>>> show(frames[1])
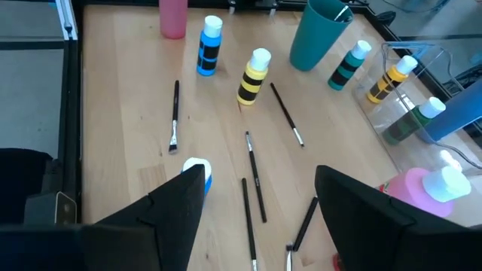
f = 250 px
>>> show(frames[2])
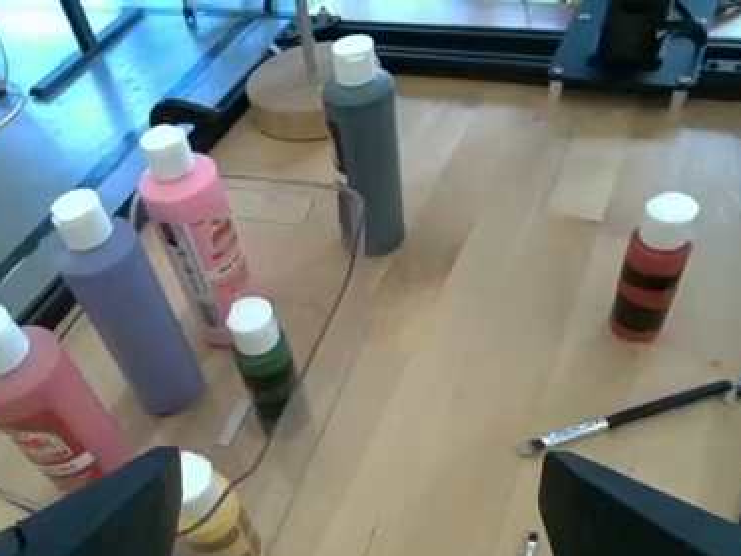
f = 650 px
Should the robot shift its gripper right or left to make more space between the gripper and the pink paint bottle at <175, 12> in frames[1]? right
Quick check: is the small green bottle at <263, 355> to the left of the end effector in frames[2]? yes
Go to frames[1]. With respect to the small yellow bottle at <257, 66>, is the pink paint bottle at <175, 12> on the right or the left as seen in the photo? left
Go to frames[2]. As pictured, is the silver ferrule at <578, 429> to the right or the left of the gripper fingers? right
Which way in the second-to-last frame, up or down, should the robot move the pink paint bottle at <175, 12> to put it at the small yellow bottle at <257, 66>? down
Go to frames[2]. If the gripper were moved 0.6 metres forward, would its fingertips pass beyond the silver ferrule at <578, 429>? yes
